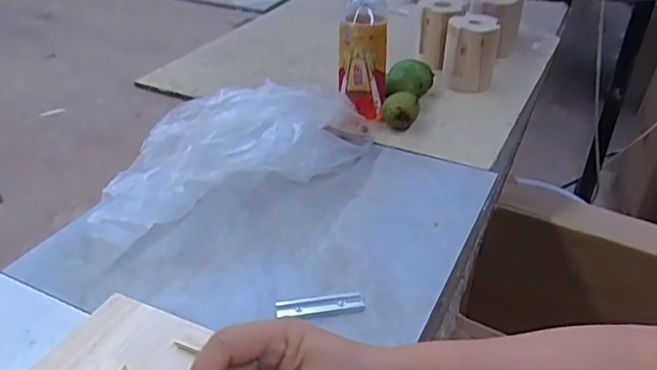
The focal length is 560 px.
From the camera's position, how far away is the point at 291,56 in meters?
0.981

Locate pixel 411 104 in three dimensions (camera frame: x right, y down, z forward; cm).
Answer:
(11.5, -11.1, 77.2)

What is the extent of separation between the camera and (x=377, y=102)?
2.617 ft

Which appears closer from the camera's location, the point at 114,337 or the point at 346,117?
the point at 114,337

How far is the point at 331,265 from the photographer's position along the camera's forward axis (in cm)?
55.9

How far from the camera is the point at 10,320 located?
0.501 metres

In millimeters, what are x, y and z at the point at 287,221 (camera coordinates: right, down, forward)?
(-45, 40, 616)

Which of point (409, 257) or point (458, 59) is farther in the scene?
point (458, 59)

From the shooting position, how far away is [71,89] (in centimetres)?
91.3

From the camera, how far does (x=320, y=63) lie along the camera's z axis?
97.5 cm

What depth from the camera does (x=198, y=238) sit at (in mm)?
596

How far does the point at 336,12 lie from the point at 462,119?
371mm

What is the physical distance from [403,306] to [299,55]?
2.019 feet

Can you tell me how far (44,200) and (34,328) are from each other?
0.788 feet

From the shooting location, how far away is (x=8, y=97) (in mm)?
858

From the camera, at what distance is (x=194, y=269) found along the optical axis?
1.825ft

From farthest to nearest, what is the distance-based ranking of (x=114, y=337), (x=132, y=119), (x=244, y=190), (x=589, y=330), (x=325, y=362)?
(x=132, y=119) → (x=244, y=190) → (x=114, y=337) → (x=589, y=330) → (x=325, y=362)

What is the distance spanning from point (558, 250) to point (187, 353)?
0.595 m

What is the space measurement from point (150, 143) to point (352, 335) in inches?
11.26

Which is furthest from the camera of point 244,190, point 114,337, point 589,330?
point 244,190

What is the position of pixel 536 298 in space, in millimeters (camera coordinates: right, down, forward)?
(325, 177, 878)

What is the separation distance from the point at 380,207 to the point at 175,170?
0.228m
